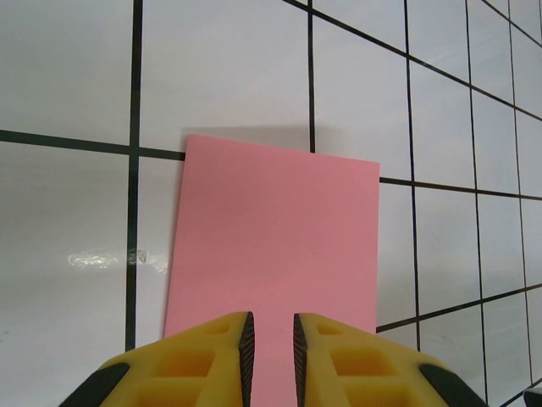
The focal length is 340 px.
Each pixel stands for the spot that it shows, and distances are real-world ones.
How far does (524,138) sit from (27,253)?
1.550 feet

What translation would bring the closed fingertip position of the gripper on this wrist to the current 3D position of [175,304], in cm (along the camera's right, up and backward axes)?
(-4.3, -0.9, -5.3)

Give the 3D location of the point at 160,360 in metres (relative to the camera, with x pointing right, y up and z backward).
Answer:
(-0.022, -0.031, -0.067)

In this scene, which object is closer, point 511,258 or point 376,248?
point 376,248

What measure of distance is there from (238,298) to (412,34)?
0.803 feet

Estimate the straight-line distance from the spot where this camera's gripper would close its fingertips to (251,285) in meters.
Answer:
0.075

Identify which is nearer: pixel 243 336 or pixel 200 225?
pixel 243 336

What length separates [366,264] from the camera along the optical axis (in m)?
0.213

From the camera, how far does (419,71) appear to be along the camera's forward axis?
0.268 meters

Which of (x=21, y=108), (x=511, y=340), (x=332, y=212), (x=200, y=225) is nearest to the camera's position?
(x=21, y=108)

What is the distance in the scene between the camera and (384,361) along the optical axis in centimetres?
6.7

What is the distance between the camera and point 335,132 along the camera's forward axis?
0.209m

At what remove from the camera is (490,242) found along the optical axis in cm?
31.8

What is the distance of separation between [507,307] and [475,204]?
0.379 feet

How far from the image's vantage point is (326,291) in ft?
0.635

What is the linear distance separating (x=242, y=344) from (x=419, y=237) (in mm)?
215

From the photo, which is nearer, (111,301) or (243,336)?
(243,336)

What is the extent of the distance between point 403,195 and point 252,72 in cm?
14.1

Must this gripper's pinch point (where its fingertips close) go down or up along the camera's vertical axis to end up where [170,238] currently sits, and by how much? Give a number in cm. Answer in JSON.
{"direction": "up", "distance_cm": 2.0}

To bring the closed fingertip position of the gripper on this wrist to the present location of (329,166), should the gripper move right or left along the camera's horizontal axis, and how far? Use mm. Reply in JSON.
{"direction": "right", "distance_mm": 35}

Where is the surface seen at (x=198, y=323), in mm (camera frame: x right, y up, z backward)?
(-32, -54, -152)

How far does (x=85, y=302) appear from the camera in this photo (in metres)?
0.128

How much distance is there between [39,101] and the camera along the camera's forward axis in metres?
0.123

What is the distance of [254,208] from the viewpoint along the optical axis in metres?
0.172

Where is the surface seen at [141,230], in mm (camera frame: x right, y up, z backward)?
(-54, -10, -141)

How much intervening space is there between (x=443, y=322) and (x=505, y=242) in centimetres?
13.6

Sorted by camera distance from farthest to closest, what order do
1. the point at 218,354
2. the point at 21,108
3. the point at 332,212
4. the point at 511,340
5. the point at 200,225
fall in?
the point at 511,340, the point at 332,212, the point at 200,225, the point at 21,108, the point at 218,354
